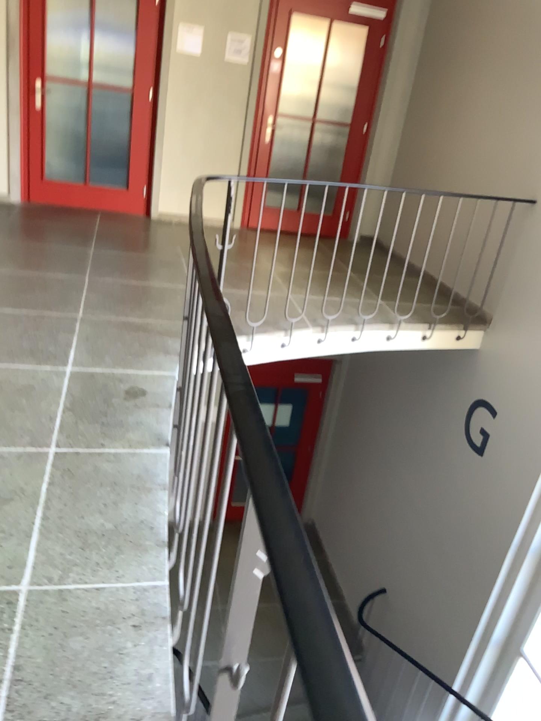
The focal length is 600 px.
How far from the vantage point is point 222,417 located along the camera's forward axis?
3.65 ft

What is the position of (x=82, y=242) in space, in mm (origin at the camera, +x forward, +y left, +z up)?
(4730, 1486, 909)

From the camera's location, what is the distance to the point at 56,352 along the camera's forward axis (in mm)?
2979

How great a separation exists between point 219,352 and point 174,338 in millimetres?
2282

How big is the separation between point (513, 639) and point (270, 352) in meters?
2.69

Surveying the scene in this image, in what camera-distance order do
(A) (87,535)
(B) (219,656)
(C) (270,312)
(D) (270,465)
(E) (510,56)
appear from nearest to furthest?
(D) (270,465)
(B) (219,656)
(A) (87,535)
(C) (270,312)
(E) (510,56)

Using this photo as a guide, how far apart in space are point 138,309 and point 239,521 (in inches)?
116

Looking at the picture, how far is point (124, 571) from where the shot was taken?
1776 mm

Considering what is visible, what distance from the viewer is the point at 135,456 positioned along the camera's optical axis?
7.53 ft

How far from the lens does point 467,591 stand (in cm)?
454

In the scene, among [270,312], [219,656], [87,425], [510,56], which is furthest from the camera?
[510,56]

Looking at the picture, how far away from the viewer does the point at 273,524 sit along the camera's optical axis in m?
0.67

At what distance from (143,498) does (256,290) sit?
2485 millimetres

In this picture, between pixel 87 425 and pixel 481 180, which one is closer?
pixel 87 425

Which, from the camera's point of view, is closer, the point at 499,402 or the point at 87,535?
the point at 87,535

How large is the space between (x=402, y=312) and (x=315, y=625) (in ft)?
12.3

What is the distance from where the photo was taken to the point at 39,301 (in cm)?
353

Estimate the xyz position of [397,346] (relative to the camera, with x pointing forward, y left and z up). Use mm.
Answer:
(4234, -879, 84)

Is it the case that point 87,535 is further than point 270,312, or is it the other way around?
point 270,312

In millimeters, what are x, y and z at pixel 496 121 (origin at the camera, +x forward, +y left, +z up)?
(4414, -1636, 1732)

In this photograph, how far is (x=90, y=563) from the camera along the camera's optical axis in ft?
5.86

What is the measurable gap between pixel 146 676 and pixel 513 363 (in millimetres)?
3411

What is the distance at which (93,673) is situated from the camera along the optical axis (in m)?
1.47
